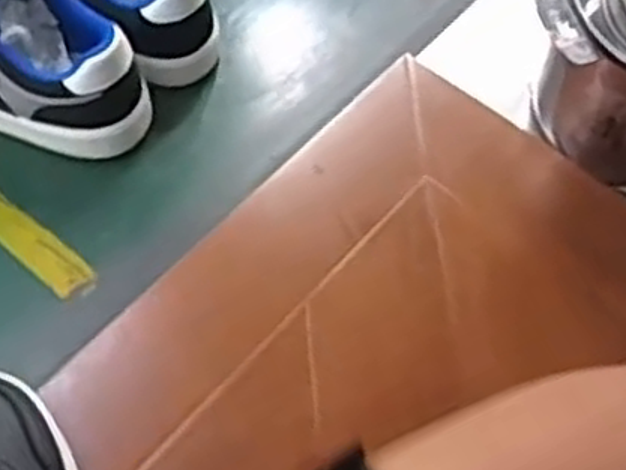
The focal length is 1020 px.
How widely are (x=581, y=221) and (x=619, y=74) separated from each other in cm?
9.4

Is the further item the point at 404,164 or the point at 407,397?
the point at 404,164

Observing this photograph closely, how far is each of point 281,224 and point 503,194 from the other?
0.14m

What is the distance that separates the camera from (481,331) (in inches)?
22.90

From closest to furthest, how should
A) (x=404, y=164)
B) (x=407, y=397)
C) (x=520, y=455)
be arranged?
1. (x=520, y=455)
2. (x=407, y=397)
3. (x=404, y=164)

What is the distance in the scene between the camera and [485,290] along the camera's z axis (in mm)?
591

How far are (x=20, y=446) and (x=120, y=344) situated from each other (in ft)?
0.31

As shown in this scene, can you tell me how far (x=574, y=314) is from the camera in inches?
23.05

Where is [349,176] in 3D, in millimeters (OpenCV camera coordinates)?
(22, -37, 630)

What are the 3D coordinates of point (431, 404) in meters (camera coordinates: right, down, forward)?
(0.063, 0.090, 0.565)

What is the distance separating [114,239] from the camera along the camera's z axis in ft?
2.21

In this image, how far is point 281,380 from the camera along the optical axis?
0.56 meters

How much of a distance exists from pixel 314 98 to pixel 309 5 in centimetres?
7.5

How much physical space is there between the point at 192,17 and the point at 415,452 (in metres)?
0.41

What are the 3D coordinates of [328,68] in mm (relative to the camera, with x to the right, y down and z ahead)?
(11, -122, 733)

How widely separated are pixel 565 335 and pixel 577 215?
74mm

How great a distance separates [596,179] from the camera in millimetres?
642

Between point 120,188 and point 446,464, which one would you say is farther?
point 120,188

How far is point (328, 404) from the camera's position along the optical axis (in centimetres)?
55.7

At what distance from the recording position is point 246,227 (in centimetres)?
61.0

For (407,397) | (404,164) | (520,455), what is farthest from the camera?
(404,164)

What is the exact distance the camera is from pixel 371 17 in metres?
0.75

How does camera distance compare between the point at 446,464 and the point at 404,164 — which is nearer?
the point at 446,464
